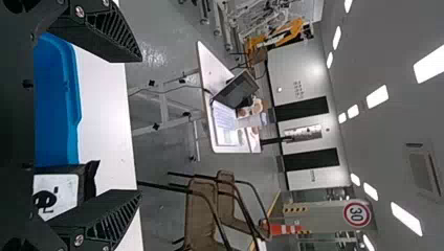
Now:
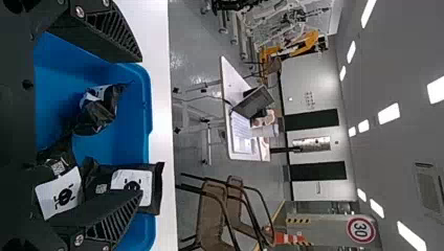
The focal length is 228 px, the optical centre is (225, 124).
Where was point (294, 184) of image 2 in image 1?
[289, 174]
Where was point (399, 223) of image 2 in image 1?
[393, 204]
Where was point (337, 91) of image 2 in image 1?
[325, 79]
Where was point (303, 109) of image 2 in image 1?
[292, 99]
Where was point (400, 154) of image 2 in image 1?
[390, 136]
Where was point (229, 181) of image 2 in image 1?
[219, 176]
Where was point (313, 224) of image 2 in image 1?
[310, 212]
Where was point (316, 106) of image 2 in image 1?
[305, 95]
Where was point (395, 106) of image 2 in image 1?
[383, 88]
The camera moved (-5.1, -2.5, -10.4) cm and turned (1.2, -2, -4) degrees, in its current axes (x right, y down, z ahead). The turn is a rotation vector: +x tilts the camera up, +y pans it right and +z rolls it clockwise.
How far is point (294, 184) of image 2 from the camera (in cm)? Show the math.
Same point in image 1: (289, 174)
Lens distortion: small
With the camera's turn undone = (289, 174) rotated by (-1.2, 2, 4) degrees = (294, 184)
Parallax in x = 294 - 294 = 0 px, too small to triangulate
Depth ~ 917.1 cm
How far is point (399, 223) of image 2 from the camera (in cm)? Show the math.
Same point in image 1: (393, 204)
Lens distortion: small
With the camera's turn undone = (393, 204) rotated by (-1.2, 2, 4) degrees = (401, 224)
Parallax in x = 401 - 399 = 2 px, too small to triangulate
Depth ~ 470.7 cm
